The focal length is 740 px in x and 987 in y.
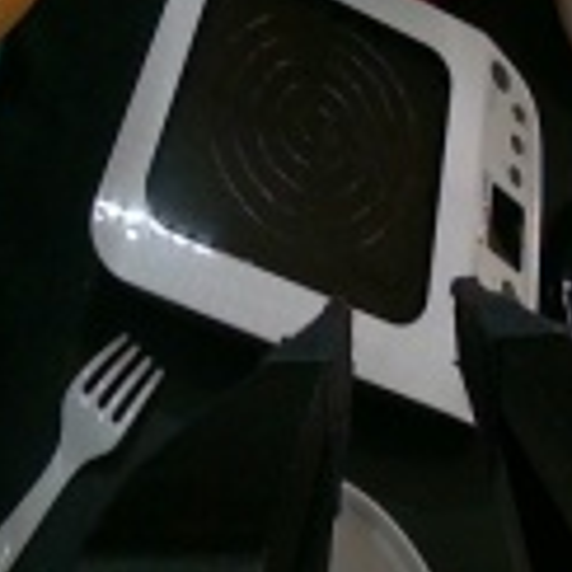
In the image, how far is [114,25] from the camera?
0.336 meters

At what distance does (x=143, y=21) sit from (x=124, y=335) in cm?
11.7

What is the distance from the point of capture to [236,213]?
0.288m

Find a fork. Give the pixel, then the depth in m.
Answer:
(11, 536), 0.256 m

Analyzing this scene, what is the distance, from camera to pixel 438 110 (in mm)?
327

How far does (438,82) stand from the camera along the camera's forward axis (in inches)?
13.09

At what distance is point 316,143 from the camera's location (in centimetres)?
30.7

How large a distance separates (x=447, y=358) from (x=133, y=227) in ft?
0.408

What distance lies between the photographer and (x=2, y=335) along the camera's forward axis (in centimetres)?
28.2

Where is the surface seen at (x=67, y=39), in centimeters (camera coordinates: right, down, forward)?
(-9.3, -8.0, 32.8)

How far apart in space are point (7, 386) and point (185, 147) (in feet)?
0.295

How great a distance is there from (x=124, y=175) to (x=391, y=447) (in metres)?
0.130

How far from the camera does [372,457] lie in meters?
0.295

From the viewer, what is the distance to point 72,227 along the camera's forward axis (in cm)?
30.1

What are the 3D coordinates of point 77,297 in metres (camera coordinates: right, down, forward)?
(-0.077, 0.003, 0.292)
